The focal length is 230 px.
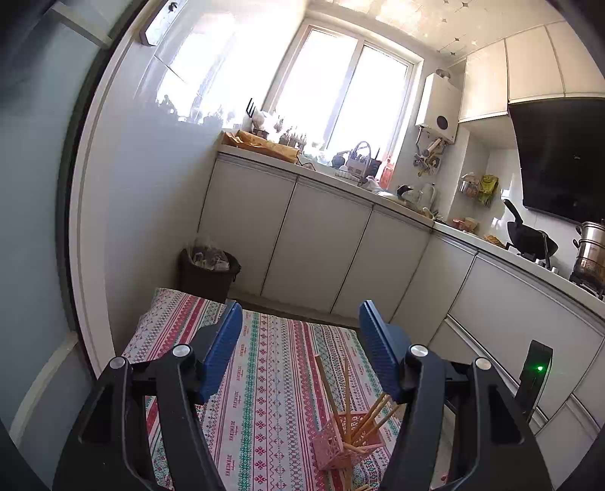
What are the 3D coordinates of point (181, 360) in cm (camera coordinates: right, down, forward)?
(-4.1, 3.8, 6.4)

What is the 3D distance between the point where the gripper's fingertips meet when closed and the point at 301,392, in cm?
40.0

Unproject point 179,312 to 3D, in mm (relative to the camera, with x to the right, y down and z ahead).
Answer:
(-310, 163, 510)

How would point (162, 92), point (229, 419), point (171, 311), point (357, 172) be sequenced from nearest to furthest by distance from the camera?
point (229, 419)
point (162, 92)
point (171, 311)
point (357, 172)

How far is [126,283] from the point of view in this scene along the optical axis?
1.565 feet

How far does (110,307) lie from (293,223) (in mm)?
850

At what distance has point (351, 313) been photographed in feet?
4.198

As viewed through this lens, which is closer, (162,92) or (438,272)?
(162,92)

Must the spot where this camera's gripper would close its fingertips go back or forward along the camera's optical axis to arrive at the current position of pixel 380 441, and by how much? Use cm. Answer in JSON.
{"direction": "forward", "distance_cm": 11.6}

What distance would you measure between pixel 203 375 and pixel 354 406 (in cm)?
49.0

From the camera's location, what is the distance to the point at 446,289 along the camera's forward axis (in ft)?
3.103

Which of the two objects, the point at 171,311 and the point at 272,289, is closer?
the point at 171,311

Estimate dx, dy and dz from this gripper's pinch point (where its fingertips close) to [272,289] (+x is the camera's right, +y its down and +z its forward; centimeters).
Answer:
(-15.9, 17.9, 106.0)

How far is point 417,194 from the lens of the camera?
153.9 centimetres

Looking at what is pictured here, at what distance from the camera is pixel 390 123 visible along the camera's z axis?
62.86 inches

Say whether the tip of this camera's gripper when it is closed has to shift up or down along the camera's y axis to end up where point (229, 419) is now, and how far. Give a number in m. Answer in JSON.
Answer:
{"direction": "down", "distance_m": 0.260}

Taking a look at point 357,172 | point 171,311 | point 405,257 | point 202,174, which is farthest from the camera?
point 357,172

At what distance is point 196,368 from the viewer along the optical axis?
6.7cm

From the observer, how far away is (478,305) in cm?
72.6

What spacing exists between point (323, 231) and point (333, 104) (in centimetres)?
111.8

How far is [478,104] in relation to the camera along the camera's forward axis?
3.206 feet

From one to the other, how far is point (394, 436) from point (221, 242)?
1.046m

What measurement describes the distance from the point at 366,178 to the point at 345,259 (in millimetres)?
643

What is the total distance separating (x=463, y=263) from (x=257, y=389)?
3.198 ft

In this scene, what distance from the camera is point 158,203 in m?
0.571

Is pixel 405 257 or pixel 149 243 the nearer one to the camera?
pixel 149 243

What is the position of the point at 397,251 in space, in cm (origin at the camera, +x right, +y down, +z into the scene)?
(51.0, 1.8, 118.7)
